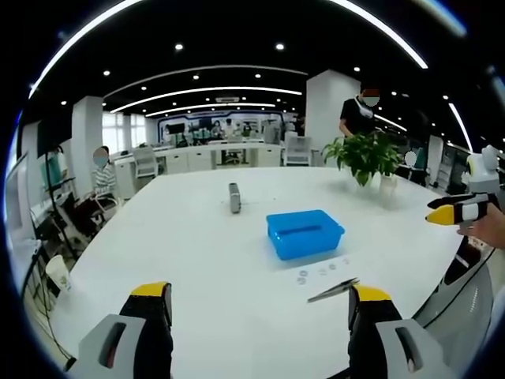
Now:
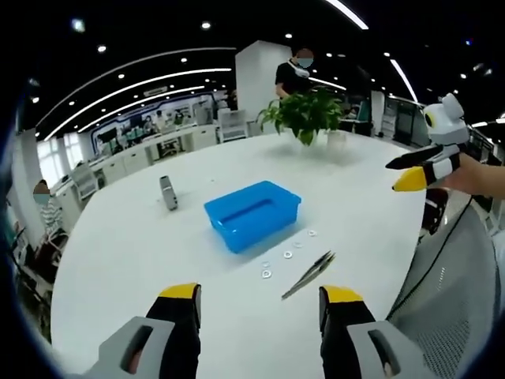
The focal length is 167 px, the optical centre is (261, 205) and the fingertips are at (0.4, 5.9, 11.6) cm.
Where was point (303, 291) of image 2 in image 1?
[326, 301]
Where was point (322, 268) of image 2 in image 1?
[345, 289]
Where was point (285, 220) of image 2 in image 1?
[327, 245]
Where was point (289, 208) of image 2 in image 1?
[333, 236]
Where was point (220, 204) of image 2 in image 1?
[280, 219]
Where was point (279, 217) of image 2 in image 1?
[324, 242]
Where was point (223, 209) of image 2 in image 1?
[281, 224]
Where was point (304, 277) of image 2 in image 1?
[329, 291]
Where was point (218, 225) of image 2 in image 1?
[274, 236]
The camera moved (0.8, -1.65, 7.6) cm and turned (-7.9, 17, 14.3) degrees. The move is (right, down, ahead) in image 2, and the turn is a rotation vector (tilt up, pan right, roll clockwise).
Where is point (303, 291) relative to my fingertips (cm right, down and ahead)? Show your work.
Same point in image 1: (326, 301)
Lens distortion: too large to triangulate
Estimated depth: about 21.8 cm
Right of the camera: about 6.1 cm
Down from the camera: about 12.6 cm
From the fingertips = (right, down, depth) - fingertips = (6.1, 12.6, 21.8) - (0.4, 5.9, 11.6) = (5.7, 6.7, 10.2) cm
Between the fingers? no
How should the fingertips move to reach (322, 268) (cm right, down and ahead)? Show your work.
Same point in image 1: (345, 289)
Lens distortion: too large to triangulate
Estimated depth: about 24.9 cm
Right of the camera: about 9.9 cm
Down from the camera: about 10.4 cm
From the fingertips = (right, down, depth) - fingertips = (9.9, 10.4, 24.9) - (0.4, 5.9, 11.6) = (9.5, 4.5, 13.3) cm
Between the fingers? no
